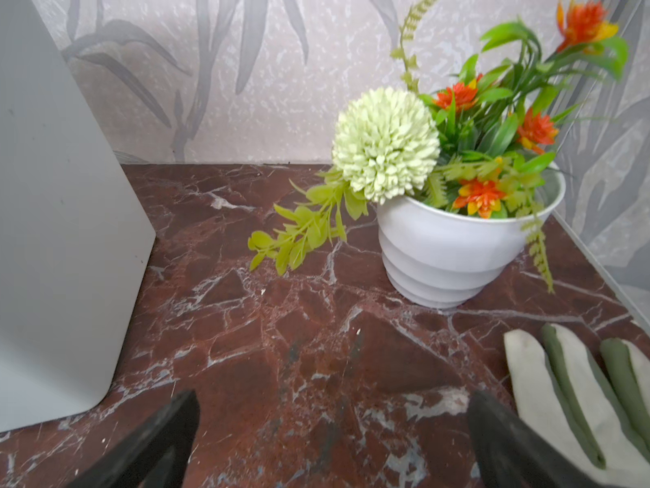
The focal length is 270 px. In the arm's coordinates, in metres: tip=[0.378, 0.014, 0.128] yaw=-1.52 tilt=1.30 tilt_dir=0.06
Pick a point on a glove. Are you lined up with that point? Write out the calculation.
Glove: at (607, 397)
Where the gripper would land, going straight down: (332, 478)
Gap right in the picture ≈ 0.193 m
Gap up in the picture ≈ 0.038 m
Picture right, in the arm's axes = (cos(yaw), sin(yaw)) = (cos(-1.52), sin(-1.52)) = (0.051, -0.999)
Picture up, in the arm's axes = (-sin(yaw), cos(yaw)) = (0.999, 0.051)
Move = gap right × picture right + gap up × picture up = 0.193 × (0.051, -0.999) + 0.038 × (0.999, 0.051) = (0.048, -0.191) m
New position = tip + move = (0.378, 0.014) + (0.048, -0.191) = (0.426, -0.177) m
Length of the move = √(0.048² + (-0.191)²) = 0.197 m
Lined up (within 0.02 m)? 0.197 ≥ 0.02, so no
